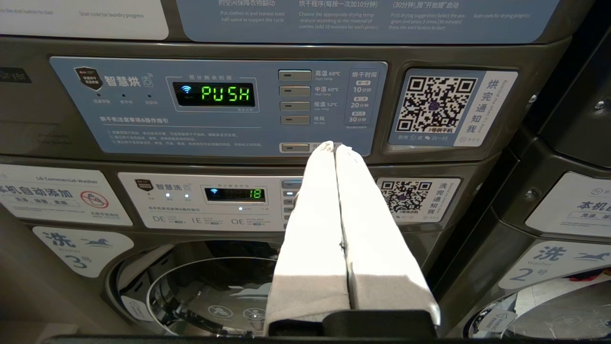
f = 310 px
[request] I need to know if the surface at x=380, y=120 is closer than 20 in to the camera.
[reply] Yes.
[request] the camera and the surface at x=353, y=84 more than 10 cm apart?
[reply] Yes.
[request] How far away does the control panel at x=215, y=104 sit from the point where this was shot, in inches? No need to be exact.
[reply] About 11 in.
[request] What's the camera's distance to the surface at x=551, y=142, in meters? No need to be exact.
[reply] About 0.37 m.
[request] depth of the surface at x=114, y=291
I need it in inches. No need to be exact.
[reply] About 24 in.
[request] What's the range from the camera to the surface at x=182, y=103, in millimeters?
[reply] About 282 mm.
